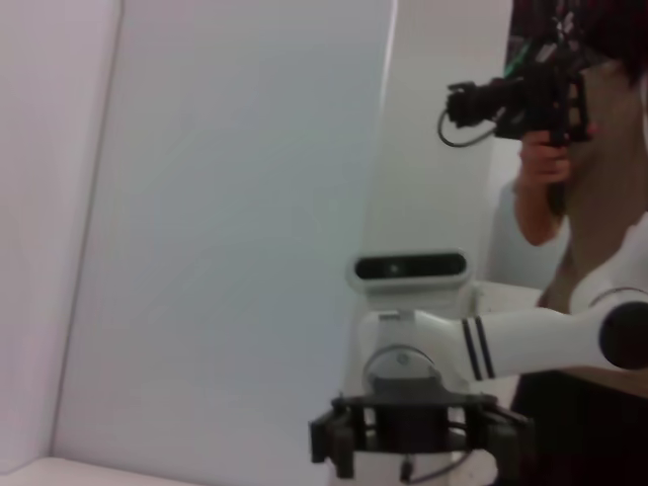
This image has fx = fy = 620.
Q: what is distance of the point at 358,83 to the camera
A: 879 mm.
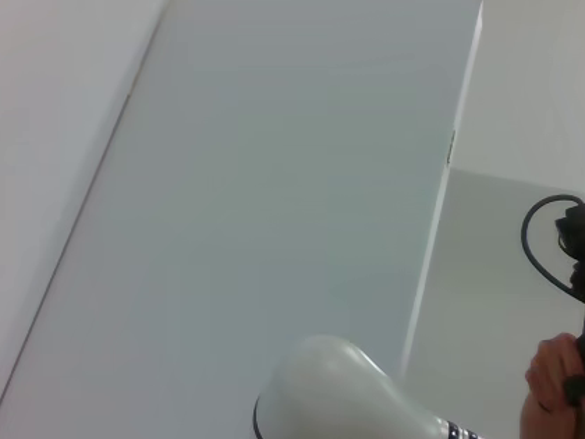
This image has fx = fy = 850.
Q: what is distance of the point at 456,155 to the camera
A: 2134 mm.
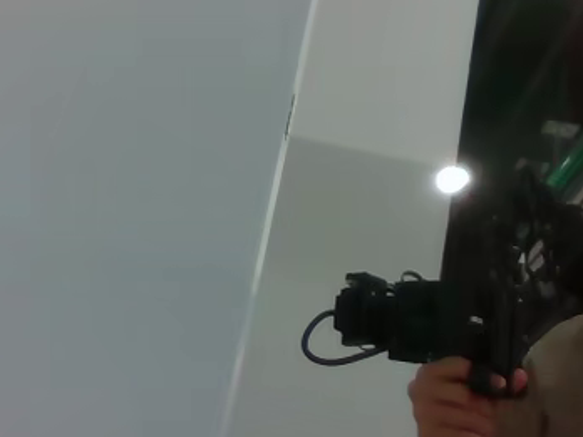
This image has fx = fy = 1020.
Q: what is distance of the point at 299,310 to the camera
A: 1970 mm.
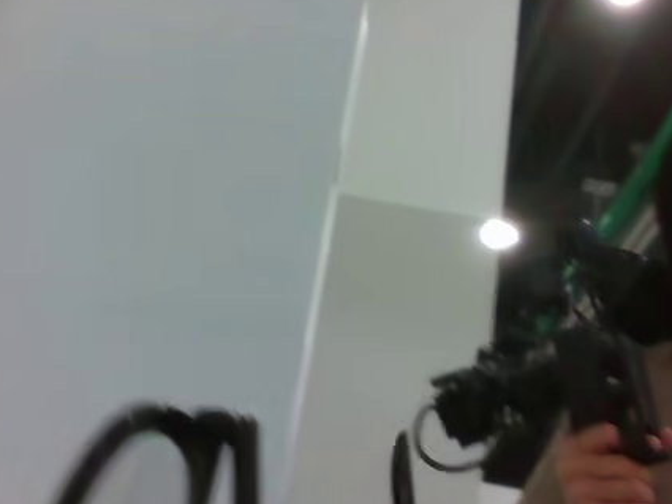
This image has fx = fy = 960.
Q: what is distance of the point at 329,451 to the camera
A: 1876 mm.
